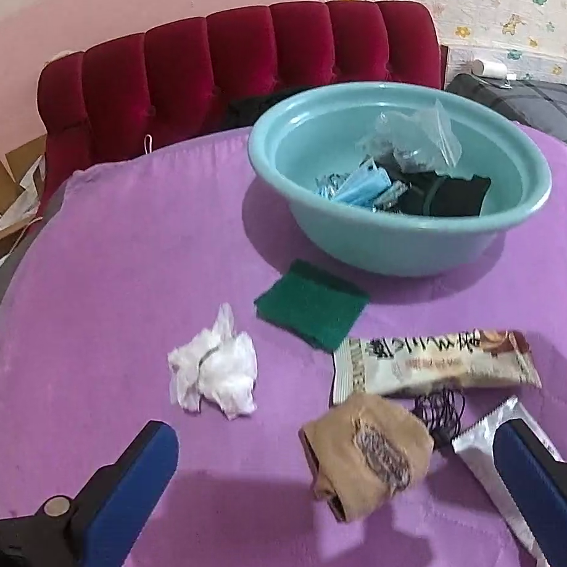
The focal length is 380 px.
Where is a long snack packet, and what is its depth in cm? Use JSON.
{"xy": [432, 366], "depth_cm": 25.0}
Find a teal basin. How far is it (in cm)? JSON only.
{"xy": [534, 177], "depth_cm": 28.2}
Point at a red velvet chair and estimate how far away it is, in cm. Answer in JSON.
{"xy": [240, 67], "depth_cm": 86.9}
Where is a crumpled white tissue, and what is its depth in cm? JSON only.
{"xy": [212, 372], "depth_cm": 22.4}
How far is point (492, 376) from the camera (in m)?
0.25
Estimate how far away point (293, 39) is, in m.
0.87
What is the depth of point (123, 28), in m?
0.76
